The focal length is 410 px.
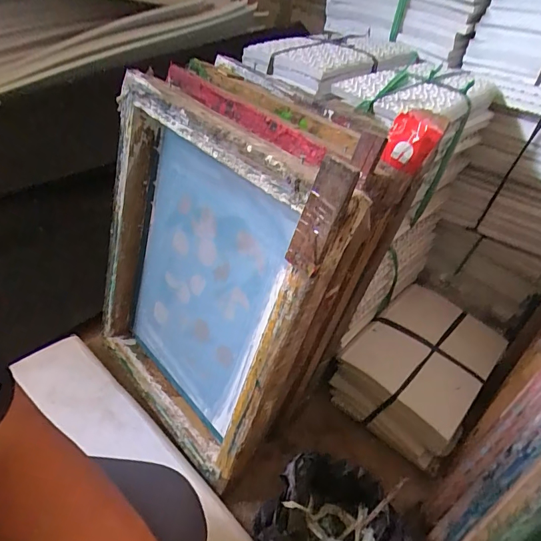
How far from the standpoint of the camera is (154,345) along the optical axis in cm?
67.0

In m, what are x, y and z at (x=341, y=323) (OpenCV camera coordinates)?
(0.103, 0.077, 0.591)

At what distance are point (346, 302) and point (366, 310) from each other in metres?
0.126

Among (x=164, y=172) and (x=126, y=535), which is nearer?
(x=126, y=535)

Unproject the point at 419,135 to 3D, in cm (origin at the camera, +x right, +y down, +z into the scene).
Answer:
(14.2, -12.9, 38.8)

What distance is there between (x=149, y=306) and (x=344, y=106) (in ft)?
1.373

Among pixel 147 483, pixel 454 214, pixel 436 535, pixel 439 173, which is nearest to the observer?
pixel 147 483

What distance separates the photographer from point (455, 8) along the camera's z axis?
525mm

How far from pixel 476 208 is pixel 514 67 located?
21.8 centimetres

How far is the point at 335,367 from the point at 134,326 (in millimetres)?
350

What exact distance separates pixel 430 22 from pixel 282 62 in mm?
216

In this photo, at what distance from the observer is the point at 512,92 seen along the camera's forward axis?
0.605 metres

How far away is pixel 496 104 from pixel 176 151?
0.467 m

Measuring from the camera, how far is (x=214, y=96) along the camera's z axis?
19.65 inches

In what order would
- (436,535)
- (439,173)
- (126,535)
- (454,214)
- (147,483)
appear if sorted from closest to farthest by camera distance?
(126,535)
(147,483)
(436,535)
(439,173)
(454,214)

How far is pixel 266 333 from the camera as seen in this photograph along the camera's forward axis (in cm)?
43.4

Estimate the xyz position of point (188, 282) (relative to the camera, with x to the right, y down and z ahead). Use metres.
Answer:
(-0.114, 0.017, 0.566)

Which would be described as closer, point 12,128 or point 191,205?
point 191,205

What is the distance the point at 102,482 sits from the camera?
0.352m

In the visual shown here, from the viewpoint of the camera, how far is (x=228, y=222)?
1.606 feet

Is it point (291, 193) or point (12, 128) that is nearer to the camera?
point (291, 193)

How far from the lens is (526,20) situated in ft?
1.789

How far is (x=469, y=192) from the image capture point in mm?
689
